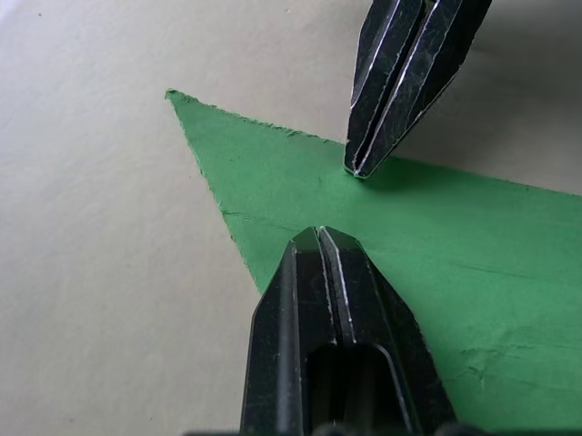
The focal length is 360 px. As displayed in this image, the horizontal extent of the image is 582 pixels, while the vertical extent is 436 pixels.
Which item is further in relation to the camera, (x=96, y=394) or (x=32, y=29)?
(x=32, y=29)

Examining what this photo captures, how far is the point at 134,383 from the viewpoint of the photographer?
8.8cm

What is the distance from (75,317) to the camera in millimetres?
95

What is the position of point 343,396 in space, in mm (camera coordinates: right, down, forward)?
(9, 32, 62)

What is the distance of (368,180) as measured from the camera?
0.370 feet

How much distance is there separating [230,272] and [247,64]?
0.08 meters

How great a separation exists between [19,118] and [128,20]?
60mm

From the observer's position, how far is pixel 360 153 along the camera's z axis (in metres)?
0.11

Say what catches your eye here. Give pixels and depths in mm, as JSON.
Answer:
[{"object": "paper", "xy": [473, 273], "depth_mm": 98}]

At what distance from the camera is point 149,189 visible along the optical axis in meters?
0.11

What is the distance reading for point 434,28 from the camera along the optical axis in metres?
0.10

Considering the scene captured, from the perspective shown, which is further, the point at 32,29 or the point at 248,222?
the point at 32,29

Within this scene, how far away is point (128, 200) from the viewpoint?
109 mm

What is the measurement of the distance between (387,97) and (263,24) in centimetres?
7.4

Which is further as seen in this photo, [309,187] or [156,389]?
[309,187]

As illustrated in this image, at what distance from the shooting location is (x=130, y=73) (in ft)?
0.44

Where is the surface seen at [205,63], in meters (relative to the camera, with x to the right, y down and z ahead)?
(-0.033, -0.059, 0.136)

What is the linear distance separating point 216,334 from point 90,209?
0.06 m
